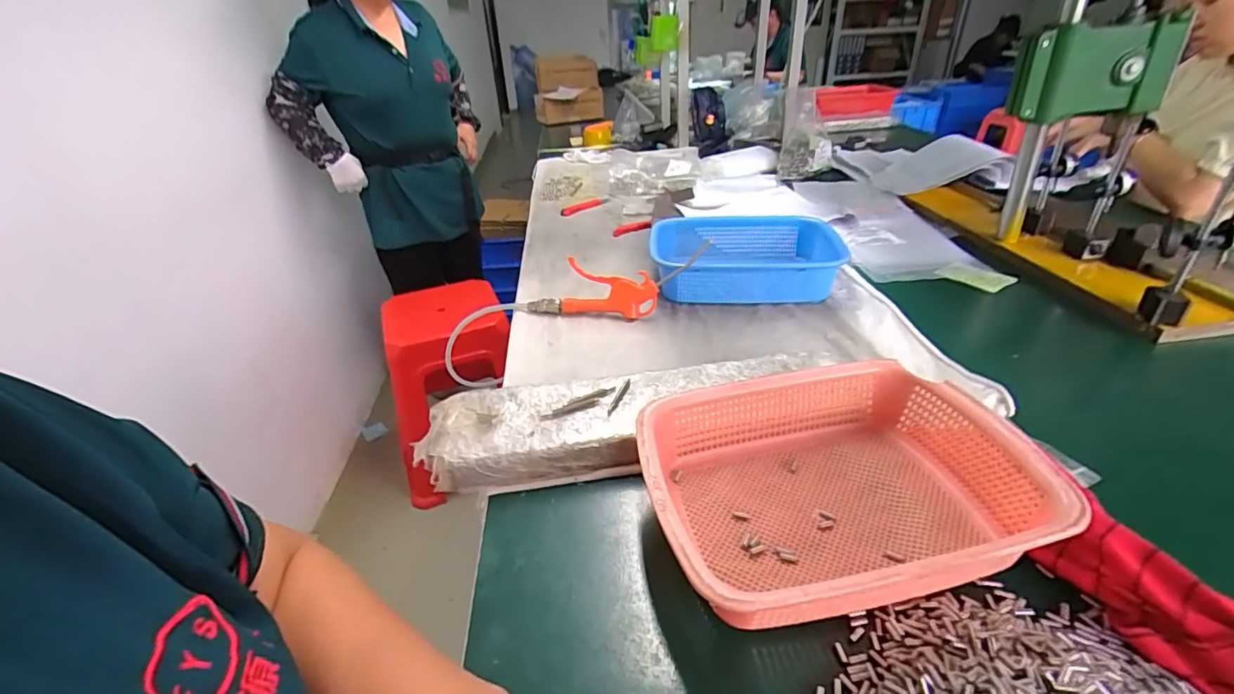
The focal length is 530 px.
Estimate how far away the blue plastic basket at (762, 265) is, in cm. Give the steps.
Endpoints: (649, 255), (850, 255)
Physical size ~ 32.3 cm
Size in pixels = 850 - 649 = 201 px
Depth = focal length * physical size / size in pixels = 530 * 32.3 / 201 = 85.2 cm
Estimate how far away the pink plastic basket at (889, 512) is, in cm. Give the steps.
Endpoints: (666, 540), (1058, 463)
Physical size ~ 33.2 cm
Size in pixels = sqrt((1058 - 666)**2 + (540 - 463)**2) = 399 px
Depth = focal length * physical size / size in pixels = 530 * 33.2 / 399 = 44.1 cm
